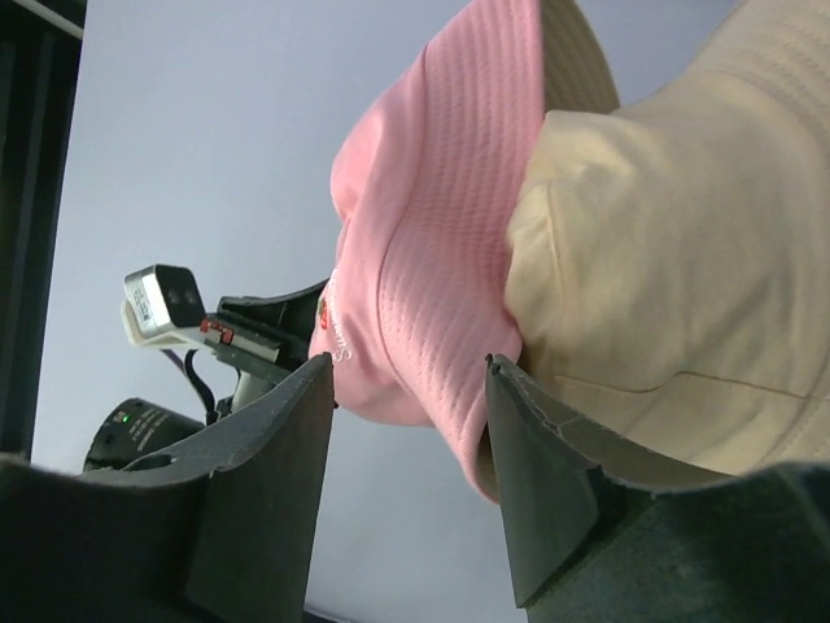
From the end effector fingertips to the pink hat it is 9.8 cm.
